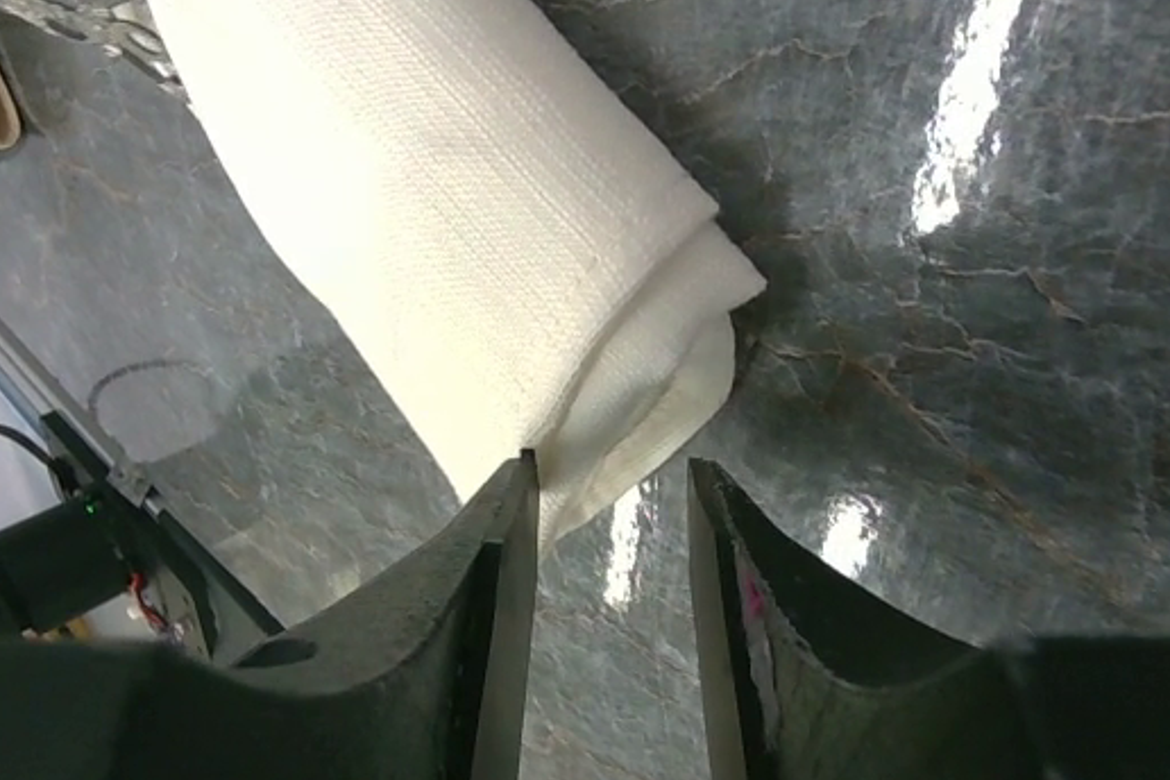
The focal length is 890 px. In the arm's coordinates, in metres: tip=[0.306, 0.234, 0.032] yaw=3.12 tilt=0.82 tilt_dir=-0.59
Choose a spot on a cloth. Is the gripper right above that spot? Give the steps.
Cloth: pixel (533, 277)
Going straight down, the gripper lands at: (633, 468)
Offset right in the picture ≈ -0.008 m
Offset up in the picture ≈ 0.036 m
Picture right, in the arm's axes = (cos(yaw), sin(yaw)) = (cos(3.12), sin(3.12)) = (-1.000, 0.022)
Picture up, in the arm's axes = (-sin(yaw), cos(yaw)) = (-0.022, -1.000)
Move = offset right × picture right + offset up × picture up = -0.008 × (-1.000, 0.022) + 0.036 × (-0.022, -1.000) = (0.007, -0.036) m
New position = tip + move = (0.306, 0.234) + (0.007, -0.036) = (0.313, 0.198) m
Distance to move = √(0.007² + (-0.036)²) = 0.037 m
Lined up (within 0.02 m)? 0.037 ≥ 0.02, so no
